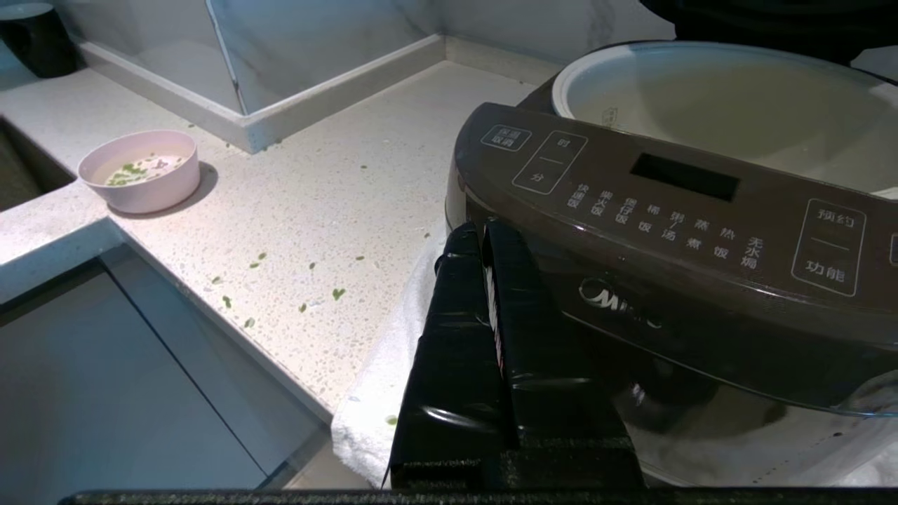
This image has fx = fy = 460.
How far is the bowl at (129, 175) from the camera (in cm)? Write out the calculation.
True span ≈ 12.1 cm
Edges: (87, 184), (197, 161)
Span in the image = √((197 - 87)² + (184 - 161)²) = 112 px
Depth = focal length · true span / span in the image = 460 · 12.1 / 112 = 49.7 cm
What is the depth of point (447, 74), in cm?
78.9
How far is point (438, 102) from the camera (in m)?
0.714
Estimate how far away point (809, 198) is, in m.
0.190
